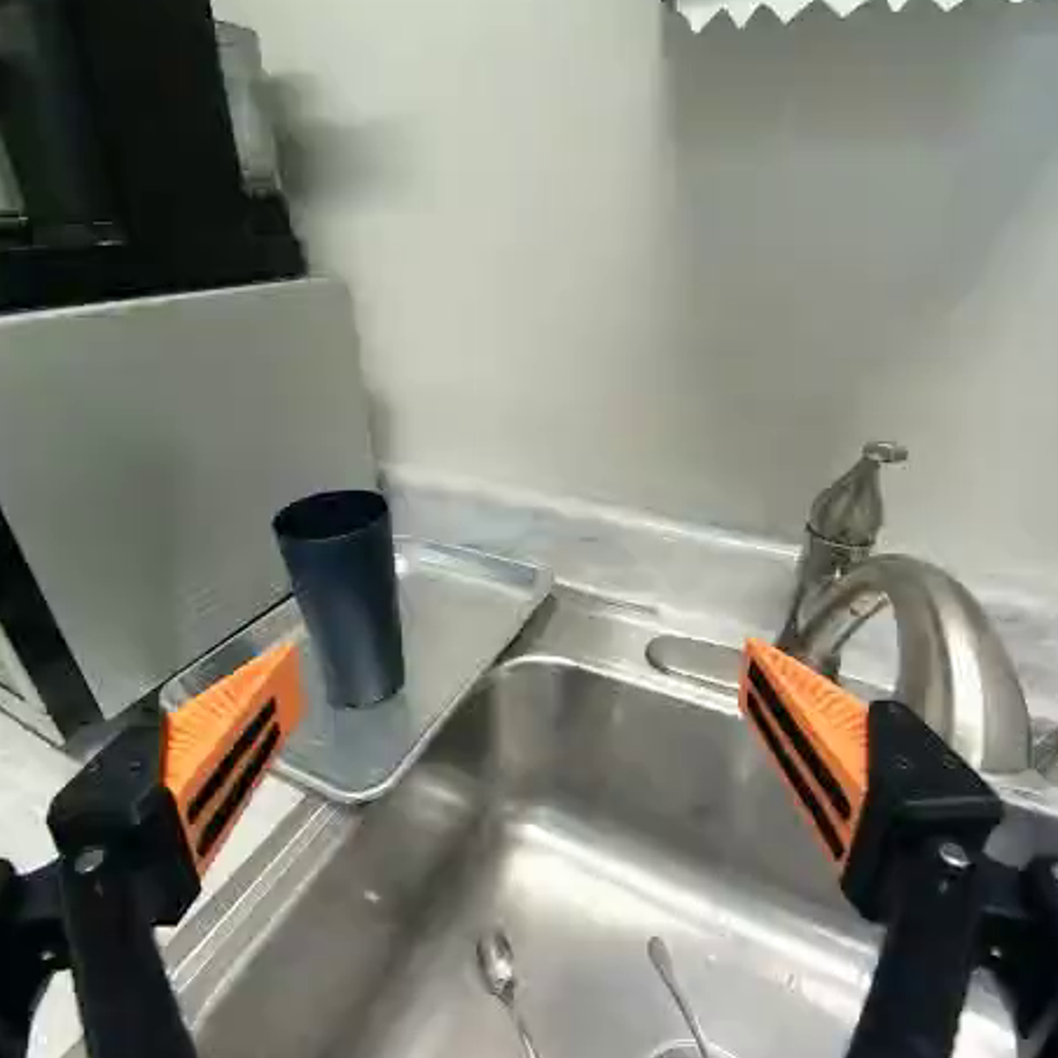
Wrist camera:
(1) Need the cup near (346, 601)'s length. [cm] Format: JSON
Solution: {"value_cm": 18.4}
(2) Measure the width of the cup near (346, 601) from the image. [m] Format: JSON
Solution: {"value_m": 0.072}
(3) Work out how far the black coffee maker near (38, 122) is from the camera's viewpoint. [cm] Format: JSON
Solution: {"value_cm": 36.1}
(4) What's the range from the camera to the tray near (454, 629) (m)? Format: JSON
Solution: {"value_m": 0.562}
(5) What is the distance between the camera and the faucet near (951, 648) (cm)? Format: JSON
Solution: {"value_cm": 24.2}
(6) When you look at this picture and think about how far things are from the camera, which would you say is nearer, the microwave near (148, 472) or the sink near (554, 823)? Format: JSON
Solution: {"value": "microwave"}
